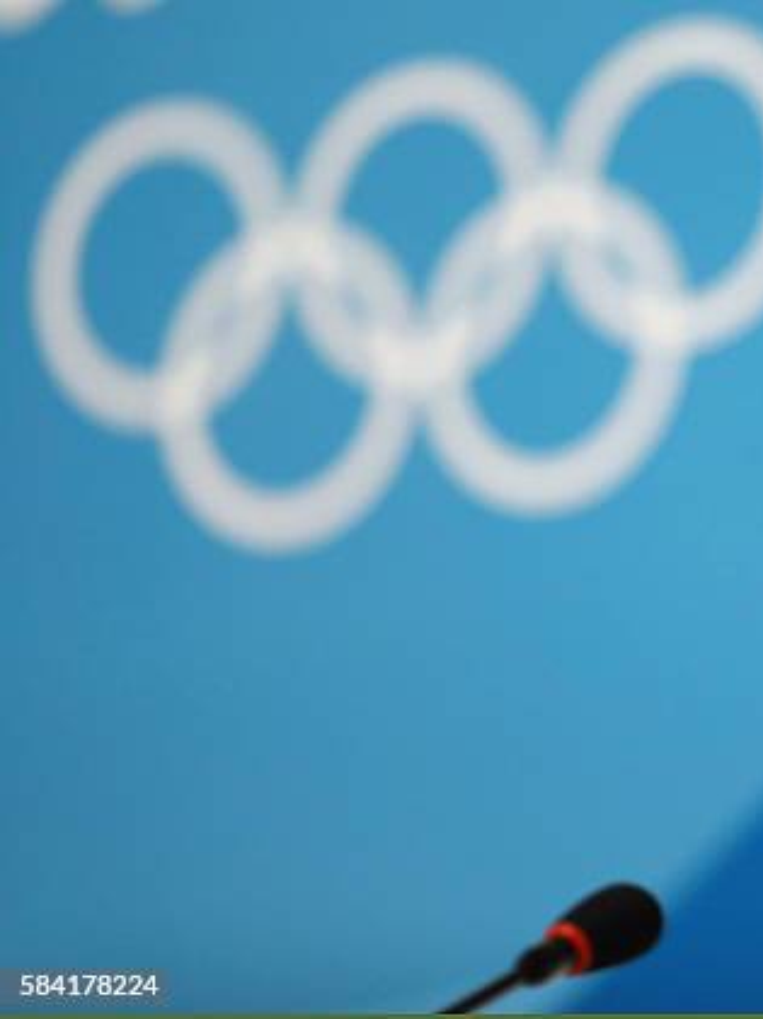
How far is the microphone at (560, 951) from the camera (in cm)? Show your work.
Edges: (437, 1012), (661, 937)
Actual span across the line of sight ≈ 7.3 cm
Span in pixels = √((661 − 437)² + (1012 − 937)²) = 236 px
Focal length ≈ 16890 px
Distance = focal length × actual span ÷ span in pixels = 16890 × 7.3 ÷ 236 = 522.4 cm
